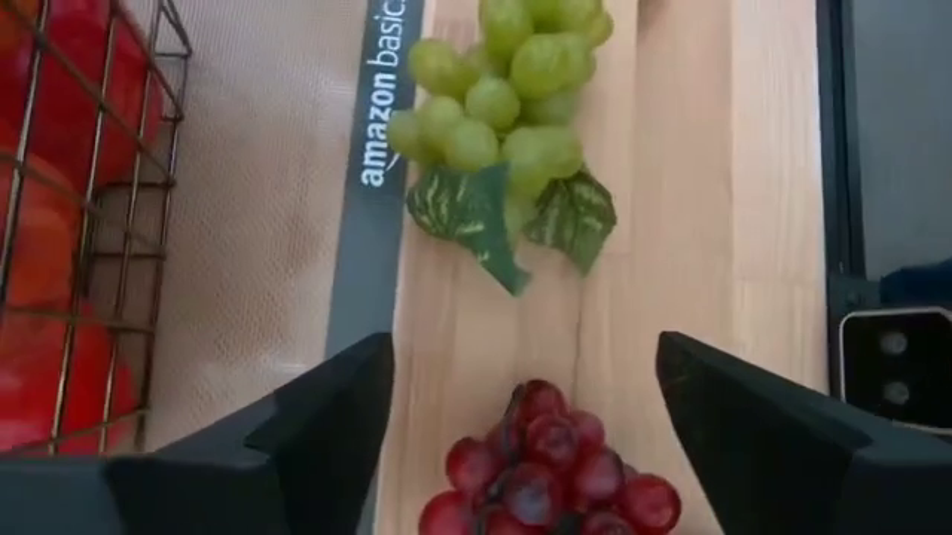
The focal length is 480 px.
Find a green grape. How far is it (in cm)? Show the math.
Position in the image: (506, 89)
Edges: (469, 89), (518, 115)
Apparent span = √((518 - 469)² + (115 - 89)²) = 55 px
Actual span ≈ 1.8 cm
Distance = focal length × actual span / apparent span = 480 × 1.8 / 55 = 15.7 cm
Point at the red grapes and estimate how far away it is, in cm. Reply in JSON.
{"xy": [543, 474], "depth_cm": 15.3}
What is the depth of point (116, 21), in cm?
15.5
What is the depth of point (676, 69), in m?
0.22
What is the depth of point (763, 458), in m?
0.07
